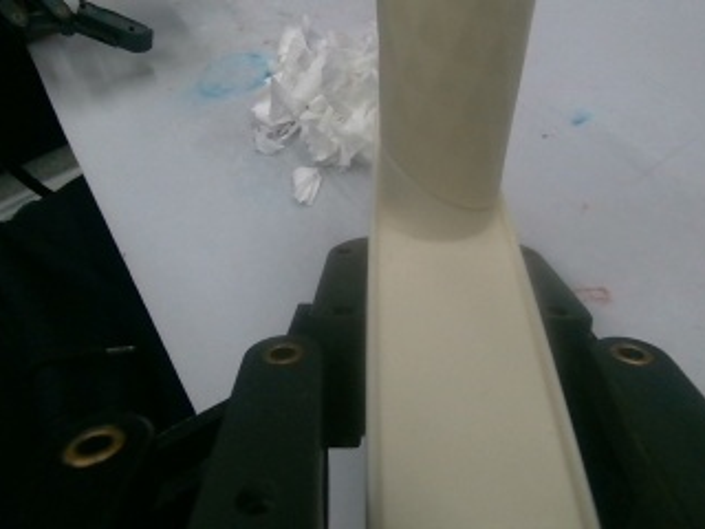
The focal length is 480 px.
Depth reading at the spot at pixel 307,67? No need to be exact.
11 in or so.
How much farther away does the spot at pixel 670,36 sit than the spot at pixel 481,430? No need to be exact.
The spot at pixel 670,36 sits 8 in further back.
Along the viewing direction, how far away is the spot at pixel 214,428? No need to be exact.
Maybe 3 in.
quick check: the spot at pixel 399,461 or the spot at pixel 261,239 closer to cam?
The spot at pixel 399,461 is nearer.
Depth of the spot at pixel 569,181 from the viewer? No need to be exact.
It's 9 in away.
